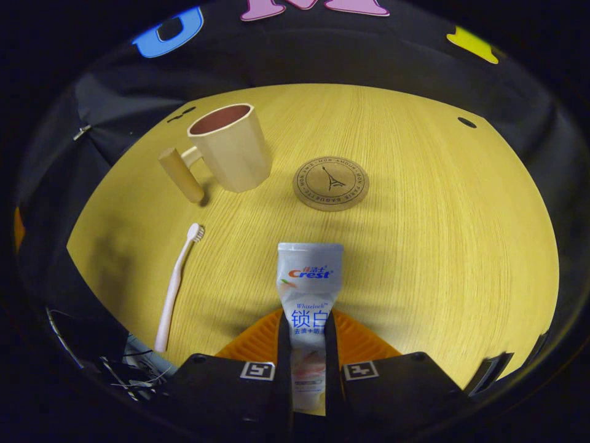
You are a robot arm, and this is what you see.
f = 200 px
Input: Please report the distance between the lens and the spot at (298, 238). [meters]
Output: 0.190
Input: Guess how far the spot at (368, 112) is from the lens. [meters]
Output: 0.310
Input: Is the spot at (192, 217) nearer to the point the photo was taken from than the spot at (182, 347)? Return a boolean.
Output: false
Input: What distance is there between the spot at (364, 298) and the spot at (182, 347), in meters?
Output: 0.195
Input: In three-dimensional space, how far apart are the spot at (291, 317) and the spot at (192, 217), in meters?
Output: 0.190
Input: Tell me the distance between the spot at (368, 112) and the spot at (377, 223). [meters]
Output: 0.278
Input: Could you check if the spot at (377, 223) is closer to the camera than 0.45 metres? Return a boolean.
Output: true
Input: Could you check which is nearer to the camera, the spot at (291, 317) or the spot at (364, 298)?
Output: spot at (291, 317)
